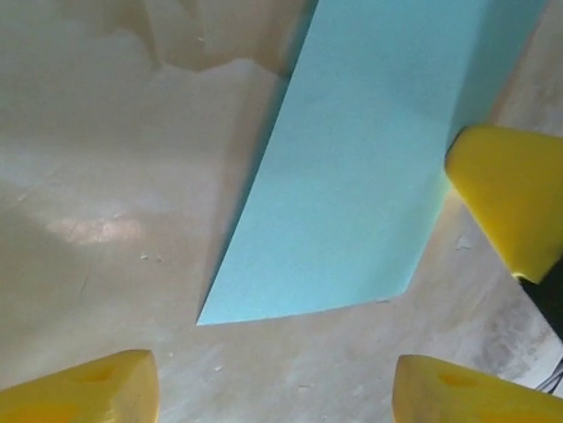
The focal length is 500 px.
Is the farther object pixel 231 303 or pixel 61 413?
pixel 231 303

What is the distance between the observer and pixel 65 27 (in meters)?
0.072

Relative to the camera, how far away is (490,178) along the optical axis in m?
0.127

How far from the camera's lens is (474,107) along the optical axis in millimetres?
166

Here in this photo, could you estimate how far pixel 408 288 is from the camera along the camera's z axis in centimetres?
20.1

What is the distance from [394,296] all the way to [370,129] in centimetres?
8.5

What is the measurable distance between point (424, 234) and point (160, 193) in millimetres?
118

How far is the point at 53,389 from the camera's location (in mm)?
74

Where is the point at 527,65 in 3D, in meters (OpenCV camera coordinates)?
(0.088, -0.052, 0.177)

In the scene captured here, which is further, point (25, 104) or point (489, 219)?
point (489, 219)

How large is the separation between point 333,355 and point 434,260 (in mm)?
58

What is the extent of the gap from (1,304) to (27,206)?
0.020 meters

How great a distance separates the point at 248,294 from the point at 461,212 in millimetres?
107

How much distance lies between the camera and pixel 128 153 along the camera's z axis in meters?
0.090

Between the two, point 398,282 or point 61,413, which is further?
point 398,282

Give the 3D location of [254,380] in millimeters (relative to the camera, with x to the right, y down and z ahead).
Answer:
(-9, 53, 157)

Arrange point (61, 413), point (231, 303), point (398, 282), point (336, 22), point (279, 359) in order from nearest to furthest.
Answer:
1. point (61, 413)
2. point (336, 22)
3. point (231, 303)
4. point (279, 359)
5. point (398, 282)

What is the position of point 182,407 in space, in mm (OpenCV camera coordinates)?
(-27, 54, 138)

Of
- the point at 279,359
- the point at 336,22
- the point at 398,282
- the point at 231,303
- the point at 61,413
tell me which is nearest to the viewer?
the point at 61,413

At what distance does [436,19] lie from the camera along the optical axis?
0.130 meters

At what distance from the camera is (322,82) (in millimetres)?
113

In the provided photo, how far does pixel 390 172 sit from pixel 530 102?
8.4 cm

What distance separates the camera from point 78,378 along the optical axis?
0.256 feet
